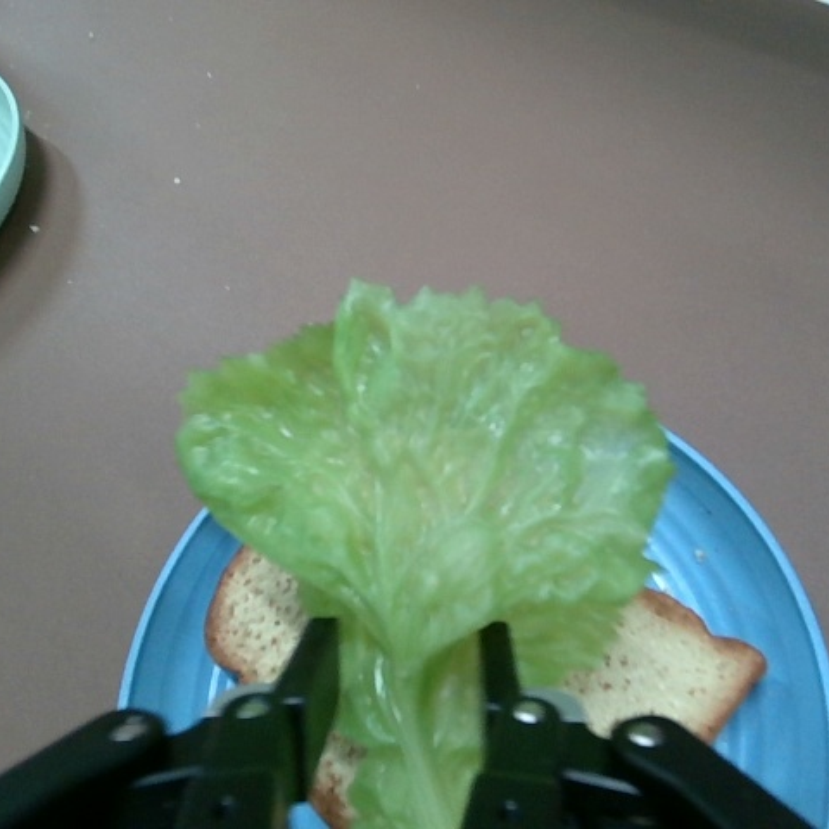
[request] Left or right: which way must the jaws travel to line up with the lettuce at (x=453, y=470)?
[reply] Right.
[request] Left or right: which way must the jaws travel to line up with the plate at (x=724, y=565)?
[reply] Right.
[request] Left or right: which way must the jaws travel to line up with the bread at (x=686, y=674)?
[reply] Right.
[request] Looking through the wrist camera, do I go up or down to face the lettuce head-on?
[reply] Up.
